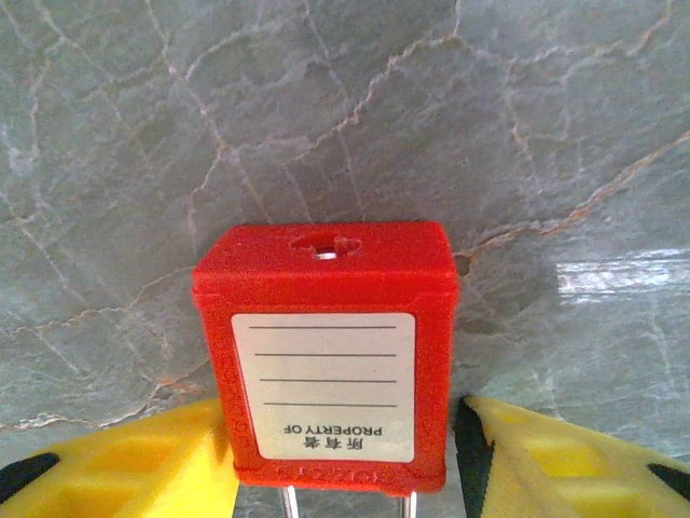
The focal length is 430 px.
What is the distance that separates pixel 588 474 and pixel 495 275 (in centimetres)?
3.6

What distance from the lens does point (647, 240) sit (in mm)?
72

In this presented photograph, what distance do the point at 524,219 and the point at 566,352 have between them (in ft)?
0.100

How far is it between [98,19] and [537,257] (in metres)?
0.082

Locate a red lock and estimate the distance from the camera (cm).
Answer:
(329, 356), 6.6 cm

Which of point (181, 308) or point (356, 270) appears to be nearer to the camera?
point (356, 270)

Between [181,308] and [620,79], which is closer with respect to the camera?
[620,79]

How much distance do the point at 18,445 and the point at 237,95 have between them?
4.38 inches

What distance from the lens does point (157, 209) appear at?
79 millimetres

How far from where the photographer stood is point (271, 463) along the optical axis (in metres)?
0.077

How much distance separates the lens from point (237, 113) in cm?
7.0

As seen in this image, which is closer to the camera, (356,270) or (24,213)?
(356,270)

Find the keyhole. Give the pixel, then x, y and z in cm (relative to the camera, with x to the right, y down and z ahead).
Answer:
[323, 248], at (-0.3, -0.2, 7.1)

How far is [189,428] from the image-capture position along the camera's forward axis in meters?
0.075

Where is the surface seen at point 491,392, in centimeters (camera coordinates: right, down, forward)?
(3.2, 2.8, 9.0)

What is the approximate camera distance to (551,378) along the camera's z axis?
0.284 feet

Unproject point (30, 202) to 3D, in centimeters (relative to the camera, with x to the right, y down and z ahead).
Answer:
(-5.9, -1.1, 8.0)

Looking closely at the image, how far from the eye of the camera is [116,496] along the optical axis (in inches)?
2.36

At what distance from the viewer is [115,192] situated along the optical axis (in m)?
0.078
